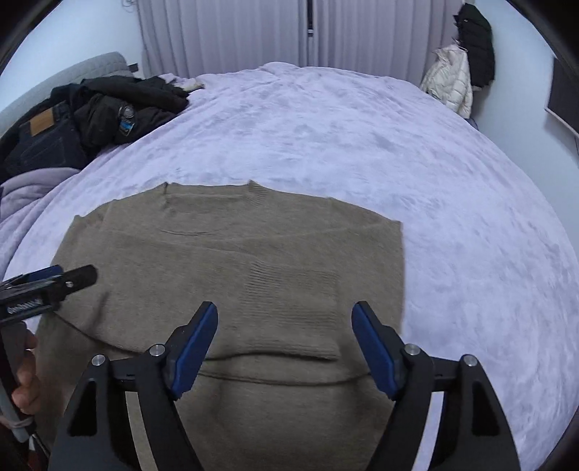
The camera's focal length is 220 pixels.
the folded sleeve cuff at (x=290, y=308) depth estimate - 6.8 inches
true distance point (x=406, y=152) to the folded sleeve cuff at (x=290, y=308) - 13.0 inches
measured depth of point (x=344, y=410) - 4.6 inches
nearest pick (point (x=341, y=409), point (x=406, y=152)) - point (x=341, y=409)
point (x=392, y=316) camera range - 6.2 inches
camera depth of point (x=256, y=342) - 5.9 inches
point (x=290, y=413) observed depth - 4.7 inches
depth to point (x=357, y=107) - 18.7 inches
